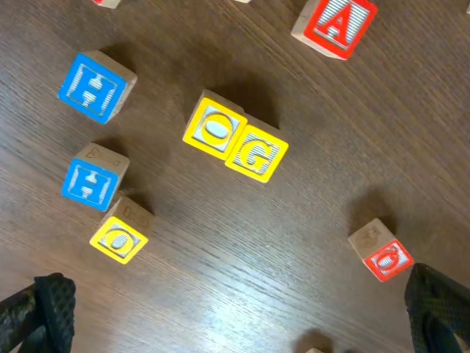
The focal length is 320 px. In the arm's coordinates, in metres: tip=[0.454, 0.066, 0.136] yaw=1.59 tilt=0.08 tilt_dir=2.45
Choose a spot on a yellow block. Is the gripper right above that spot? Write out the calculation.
Yellow block: pixel (259, 150)
Spot straight below the gripper: (219, 160)
Gap right in the picture ≈ 0.025 m
Gap up in the picture ≈ 0.007 m
Picture right, in the arm's axes = (cos(yaw), sin(yaw)) = (cos(1.59), sin(1.59)) = (-0.019, 1.000)
Picture up, in the arm's axes = (-sin(yaw), cos(yaw)) = (-1.000, -0.019)
Move = gap right * picture right + gap up * picture up = 0.025 * (-0.019, 1.000) + 0.007 * (-1.000, -0.019) = (-0.007, 0.025) m
New position = tip + move = (0.454, 0.066) + (-0.007, 0.025) = (0.447, 0.091) m
Distance to move = sqrt((-0.007)^2 + 0.025^2) = 0.026 m
Lined up (within 0.02 m)? 0.026 >= 0.02, so no
